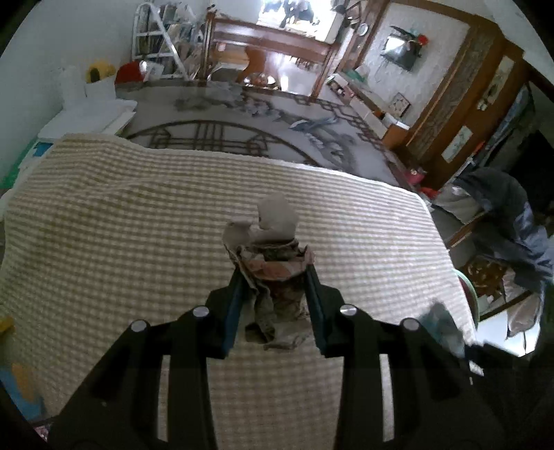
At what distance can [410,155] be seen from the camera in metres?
2.202

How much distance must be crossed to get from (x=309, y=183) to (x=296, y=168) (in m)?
0.035

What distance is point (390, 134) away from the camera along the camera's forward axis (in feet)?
7.271

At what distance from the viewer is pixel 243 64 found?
1554mm

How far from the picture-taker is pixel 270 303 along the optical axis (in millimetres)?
99

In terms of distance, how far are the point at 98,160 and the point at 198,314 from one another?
11.19 inches

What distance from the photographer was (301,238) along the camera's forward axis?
259mm

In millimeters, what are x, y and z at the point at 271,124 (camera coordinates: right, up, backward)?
(-9, 193, -412)

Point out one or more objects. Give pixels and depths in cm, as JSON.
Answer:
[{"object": "patterned rug", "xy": [260, 114], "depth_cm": 42.6}, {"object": "checked beige cloth", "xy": [139, 225], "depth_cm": 20.6}]

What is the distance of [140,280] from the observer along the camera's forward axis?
17.5 centimetres

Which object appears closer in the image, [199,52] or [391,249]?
[391,249]

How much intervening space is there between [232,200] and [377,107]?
288.8cm

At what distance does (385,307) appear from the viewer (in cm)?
23.1

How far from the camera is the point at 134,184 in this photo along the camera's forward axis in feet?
0.741

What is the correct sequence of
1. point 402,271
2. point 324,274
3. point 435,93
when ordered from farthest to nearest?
point 435,93
point 402,271
point 324,274

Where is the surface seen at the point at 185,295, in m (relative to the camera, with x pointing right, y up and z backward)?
(-0.086, -0.075, -0.183)

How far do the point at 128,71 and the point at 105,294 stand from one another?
89.9cm

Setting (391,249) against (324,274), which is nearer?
(324,274)
